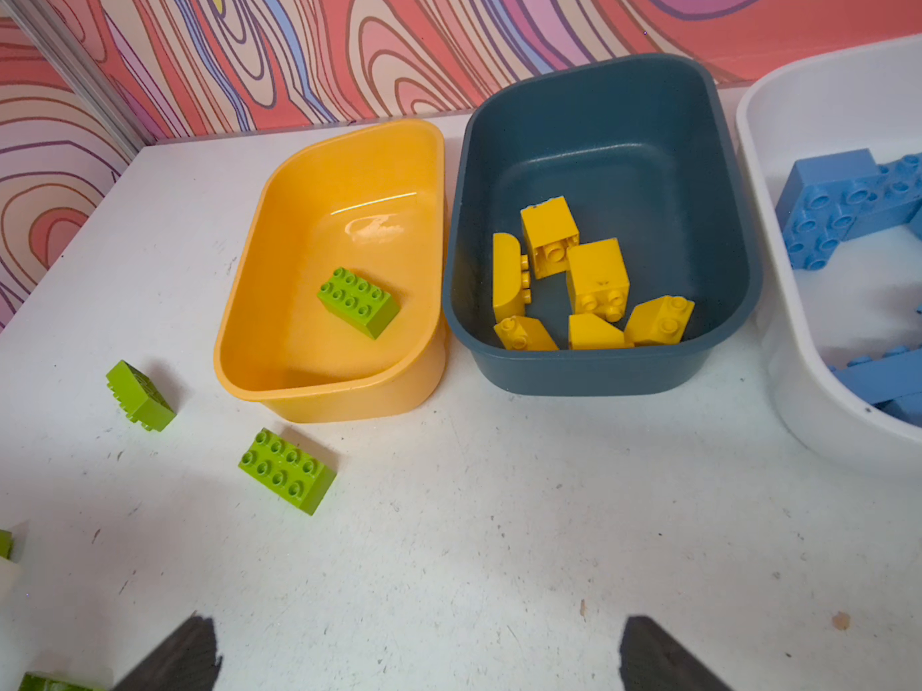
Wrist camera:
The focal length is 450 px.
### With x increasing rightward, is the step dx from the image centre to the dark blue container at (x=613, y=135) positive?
yes

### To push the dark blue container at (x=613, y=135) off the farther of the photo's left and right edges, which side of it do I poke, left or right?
right

